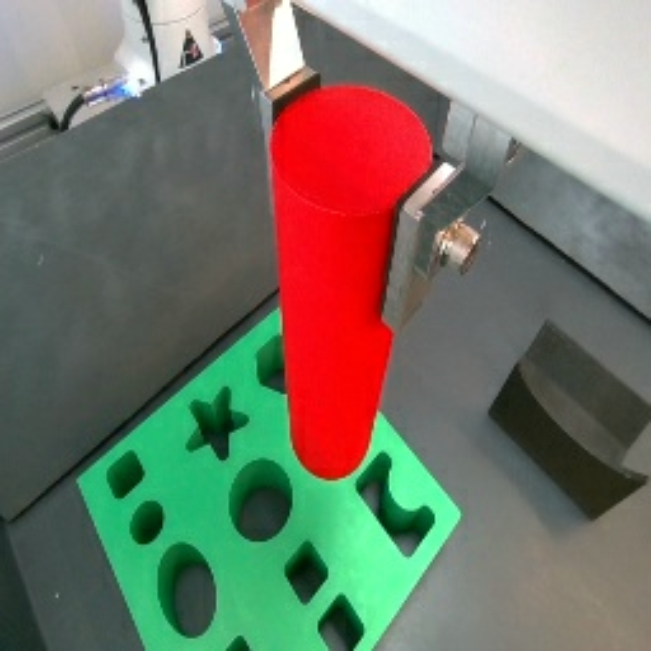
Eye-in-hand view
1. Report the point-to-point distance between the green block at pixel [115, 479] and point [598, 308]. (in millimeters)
567
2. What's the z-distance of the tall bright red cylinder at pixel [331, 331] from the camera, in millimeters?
146
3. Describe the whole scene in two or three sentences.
A metal gripper holds a tall red cylinder above a green board with cutouts of various shapes, including a star and ovals. A dark block with a curved recess rests on the grey surface to the right. Grey panels stand behind the work area, and part of a white machine is visible at the top left.
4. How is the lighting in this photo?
Bright and fairly even
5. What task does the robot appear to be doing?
Inserting a shape into a matching hole
